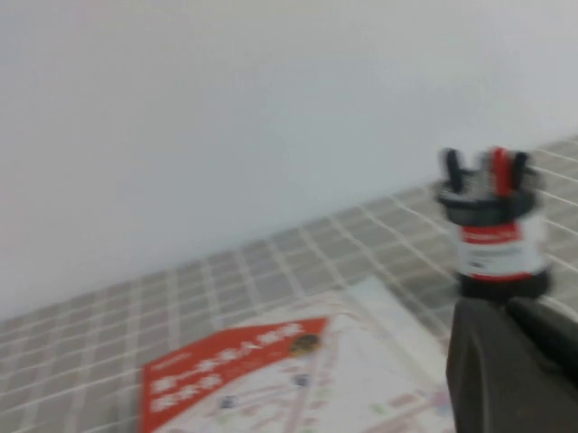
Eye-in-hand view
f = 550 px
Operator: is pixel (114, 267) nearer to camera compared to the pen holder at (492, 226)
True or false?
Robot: False
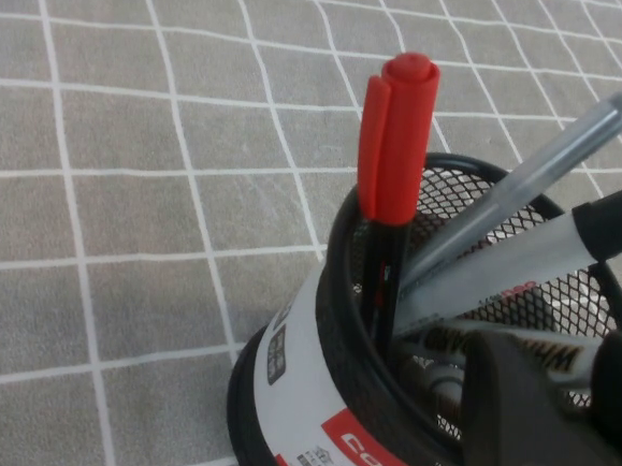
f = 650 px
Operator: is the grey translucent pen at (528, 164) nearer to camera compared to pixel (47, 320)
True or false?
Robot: True
